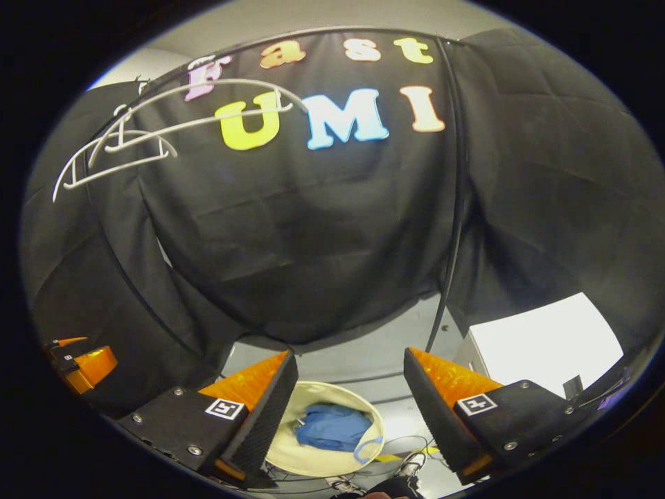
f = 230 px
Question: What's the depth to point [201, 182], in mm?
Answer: 877 millimeters.

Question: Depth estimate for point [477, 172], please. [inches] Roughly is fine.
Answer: 32 inches.

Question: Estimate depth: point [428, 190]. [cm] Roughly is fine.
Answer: 98 centimeters.

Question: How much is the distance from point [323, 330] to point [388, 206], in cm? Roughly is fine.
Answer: 91 centimeters.

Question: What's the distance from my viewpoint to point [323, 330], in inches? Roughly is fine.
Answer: 51 inches.

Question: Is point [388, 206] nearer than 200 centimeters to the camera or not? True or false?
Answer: True.

